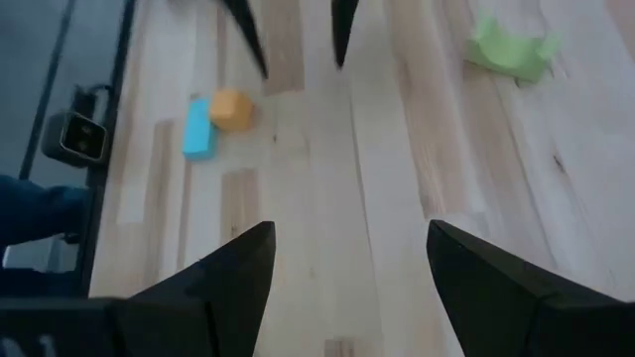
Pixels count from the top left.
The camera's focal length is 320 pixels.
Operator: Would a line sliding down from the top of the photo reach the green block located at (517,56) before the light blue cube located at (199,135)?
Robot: Yes
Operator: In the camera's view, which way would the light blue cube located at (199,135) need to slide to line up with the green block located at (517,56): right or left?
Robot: Right
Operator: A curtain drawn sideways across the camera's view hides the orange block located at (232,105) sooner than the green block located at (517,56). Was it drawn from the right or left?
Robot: Left
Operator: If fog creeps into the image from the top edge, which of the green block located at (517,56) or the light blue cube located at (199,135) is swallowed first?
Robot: The green block
